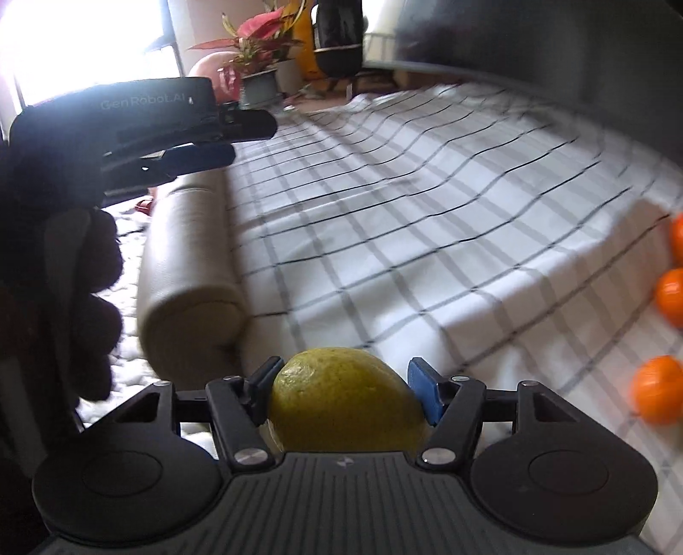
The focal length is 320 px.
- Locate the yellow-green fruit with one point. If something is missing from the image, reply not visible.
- column 346, row 401
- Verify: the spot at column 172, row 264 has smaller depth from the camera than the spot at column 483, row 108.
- yes
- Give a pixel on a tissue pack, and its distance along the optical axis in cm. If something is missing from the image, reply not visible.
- not visible
